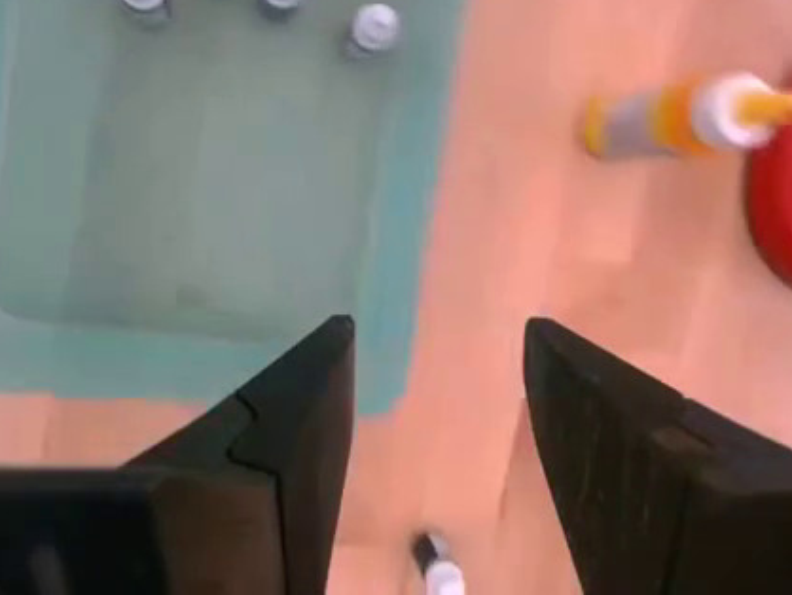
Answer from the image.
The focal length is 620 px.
(1) Is the white-capped bottle near column 374, row 35 more than 0.92 cm wide, edge to edge? (Y/N)
Solution: Y
(2) What is the distance between the camera and the white-capped bottle near column 374, row 35 in centimeters?
Solution: 26 cm
